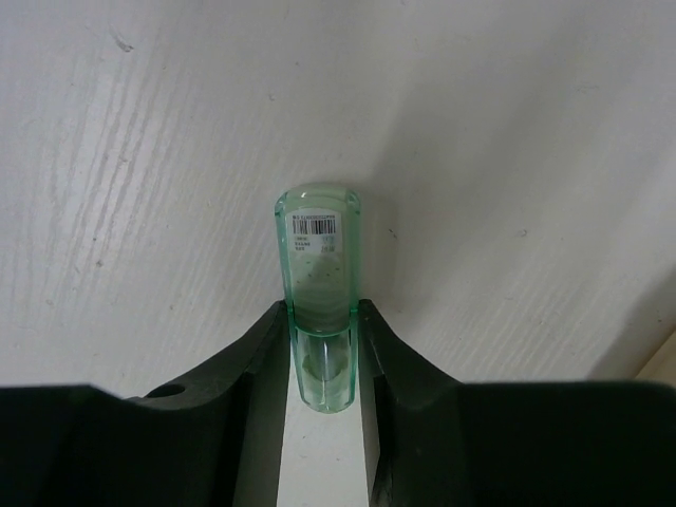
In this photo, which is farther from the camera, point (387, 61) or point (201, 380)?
point (387, 61)

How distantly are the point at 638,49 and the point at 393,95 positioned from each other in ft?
0.244

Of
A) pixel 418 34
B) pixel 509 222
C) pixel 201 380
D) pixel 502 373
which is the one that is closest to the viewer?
pixel 201 380

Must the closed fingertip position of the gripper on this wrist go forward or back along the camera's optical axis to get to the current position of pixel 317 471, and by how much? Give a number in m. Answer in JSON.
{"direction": "forward", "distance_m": 0.029}

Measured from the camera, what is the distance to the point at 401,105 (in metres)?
0.128

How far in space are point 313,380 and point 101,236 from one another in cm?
8.8

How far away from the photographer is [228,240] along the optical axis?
142mm

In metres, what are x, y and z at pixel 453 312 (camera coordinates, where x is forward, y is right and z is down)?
(0.153, 0.042, 0.020)

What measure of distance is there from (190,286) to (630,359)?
0.557 ft

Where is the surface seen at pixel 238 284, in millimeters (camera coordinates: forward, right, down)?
(147, -36, 10)

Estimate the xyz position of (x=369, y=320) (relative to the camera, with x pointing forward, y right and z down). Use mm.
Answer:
(120, 8, 18)

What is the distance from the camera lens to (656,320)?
0.512ft

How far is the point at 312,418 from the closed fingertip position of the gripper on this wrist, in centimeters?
5.0

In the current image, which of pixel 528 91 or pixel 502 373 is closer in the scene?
pixel 528 91

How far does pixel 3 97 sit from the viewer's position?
0.125m

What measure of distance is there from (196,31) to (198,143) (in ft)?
0.104

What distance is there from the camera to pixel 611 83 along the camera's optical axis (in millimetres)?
127

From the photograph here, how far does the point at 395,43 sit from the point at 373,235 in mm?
59

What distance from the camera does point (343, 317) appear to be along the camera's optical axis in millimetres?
141

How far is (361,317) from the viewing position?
12.5cm

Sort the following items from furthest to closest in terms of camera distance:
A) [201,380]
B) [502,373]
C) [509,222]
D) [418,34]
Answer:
1. [502,373]
2. [509,222]
3. [418,34]
4. [201,380]

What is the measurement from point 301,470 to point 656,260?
161 mm

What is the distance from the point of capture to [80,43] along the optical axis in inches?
4.73

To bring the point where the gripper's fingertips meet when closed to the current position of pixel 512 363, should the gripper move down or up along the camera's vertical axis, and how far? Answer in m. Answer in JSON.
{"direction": "down", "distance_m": 0.022}

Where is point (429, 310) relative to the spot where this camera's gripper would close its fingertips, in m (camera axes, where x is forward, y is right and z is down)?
(0.003, 0.038, 0.000)

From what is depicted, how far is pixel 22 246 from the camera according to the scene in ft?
0.462

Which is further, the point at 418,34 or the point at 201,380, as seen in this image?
the point at 418,34
